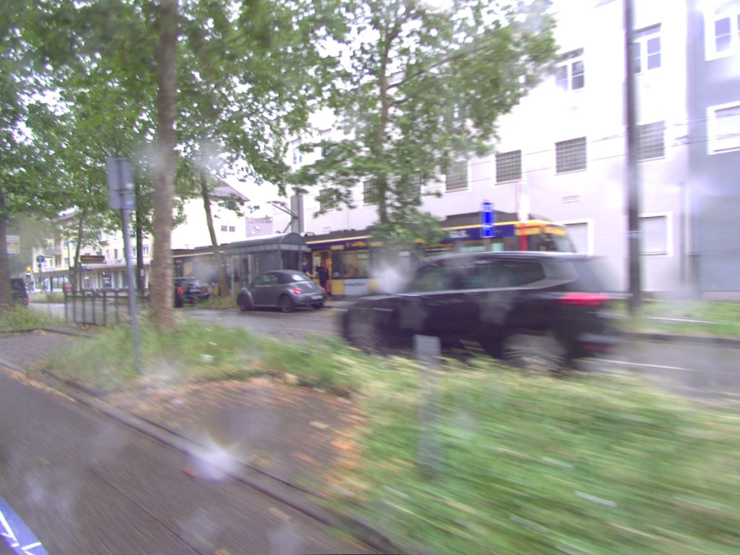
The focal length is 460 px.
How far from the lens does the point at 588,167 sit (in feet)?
69.0

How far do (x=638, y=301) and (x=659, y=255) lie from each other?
16.8m

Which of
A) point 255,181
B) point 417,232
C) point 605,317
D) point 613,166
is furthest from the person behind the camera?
point 255,181

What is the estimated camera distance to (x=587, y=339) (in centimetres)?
558

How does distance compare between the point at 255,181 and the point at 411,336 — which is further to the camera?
the point at 255,181

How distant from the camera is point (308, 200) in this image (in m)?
32.8

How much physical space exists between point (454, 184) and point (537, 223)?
11.1m

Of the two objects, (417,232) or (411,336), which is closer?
(411,336)

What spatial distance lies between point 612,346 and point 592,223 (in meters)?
17.4

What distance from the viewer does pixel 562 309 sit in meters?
5.69

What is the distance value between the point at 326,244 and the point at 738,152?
16.4m

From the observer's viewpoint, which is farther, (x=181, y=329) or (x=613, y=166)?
(x=613, y=166)

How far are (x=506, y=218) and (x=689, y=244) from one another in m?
8.84

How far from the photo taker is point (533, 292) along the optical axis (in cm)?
591

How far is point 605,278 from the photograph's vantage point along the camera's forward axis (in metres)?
5.47

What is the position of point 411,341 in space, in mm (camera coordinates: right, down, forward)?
(626, 935, 7004)

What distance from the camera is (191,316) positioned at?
7.32 m

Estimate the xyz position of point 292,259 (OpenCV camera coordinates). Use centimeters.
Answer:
(-374, -87, 2219)

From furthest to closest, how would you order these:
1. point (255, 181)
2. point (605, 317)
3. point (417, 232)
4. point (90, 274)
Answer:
point (90, 274) > point (255, 181) > point (417, 232) > point (605, 317)

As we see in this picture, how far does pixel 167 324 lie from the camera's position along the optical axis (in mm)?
6889

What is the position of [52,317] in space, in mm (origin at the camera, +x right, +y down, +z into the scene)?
(-9299, 1136, 13289)

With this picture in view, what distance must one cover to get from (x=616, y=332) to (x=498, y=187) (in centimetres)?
1938

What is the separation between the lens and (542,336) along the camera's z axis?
19.0 ft
